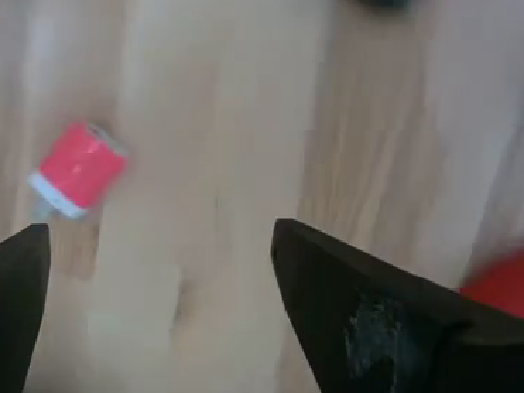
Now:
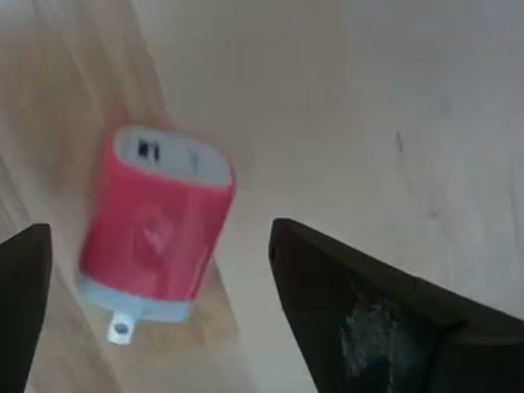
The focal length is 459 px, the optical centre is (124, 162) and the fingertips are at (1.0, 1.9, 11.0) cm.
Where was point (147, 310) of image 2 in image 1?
[57, 200]
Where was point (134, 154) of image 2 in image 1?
[88, 129]
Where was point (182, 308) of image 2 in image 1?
[76, 211]
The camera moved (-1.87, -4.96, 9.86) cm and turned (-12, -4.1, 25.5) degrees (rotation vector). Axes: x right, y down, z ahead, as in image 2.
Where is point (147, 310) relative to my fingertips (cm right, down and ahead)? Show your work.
Same point in image 1: (57, 200)
Lens distortion: small
With the camera's turn undone = (57, 200) rotated by (12, 4.1, -25.5) degrees = (91, 125)
Parallax in y = 125 − 310 = -185 px
Pixels from centre = 125 − 162 = -37 px
Depth = (focal length × move down − pixels from centre × move ahead) / parallax = (459 × (-4.96) − (-37) × 9.86) / (-185) = (-2276.64 − (-364.82)) / (-185) = -1911.82 / (-185) = 10.3 cm
Right of the camera = (x − centre x) × depth / focal length = (147 − 124) × 10.3 / 459 = 0.5 cm
Down from the camera = (y − centre y) × depth / focal length = (310 − 162) × 10.3 / 459 = 3.3 cm
Offset = (right, down, depth) − fingertips = (0.5, 3.3, 10.3) − (1.0, 1.9, 11.0) = (-0.5, 1.4, -0.7) cm
Between the fingers? maybe
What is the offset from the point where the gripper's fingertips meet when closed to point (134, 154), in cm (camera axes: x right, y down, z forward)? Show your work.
Same point in image 1: (88, 129)
Lens distortion: small
With the camera's turn undone = (88, 129) rotated by (12, 4.1, -25.5) degrees = (87, 45)
Parallax in y = 45 − 154 = -109 px
Pixels from centre = 45 − 162 = -117 px
Depth = (focal length × move down − pixels from centre × move ahead) / parallax = (459 × (-4.96) − (-117) × 9.86) / (-109) = (-2276.64 − (-1153.62)) / (-109) = -1123.02 / (-109) = 10.3 cm
Right of the camera = (x − centre x) × depth / focal length = (134 − 124) × 10.3 / 459 = 0.2 cm
Down from the camera = (y − centre y) × depth / focal length = (154 − 162) × 10.3 / 459 = -0.2 cm
Offset = (right, down, depth) − fingertips = (0.2, -0.2, 10.3) − (1.0, 1.9, 11.0) = (-0.8, -2.1, -0.7) cm
Between the fingers? no
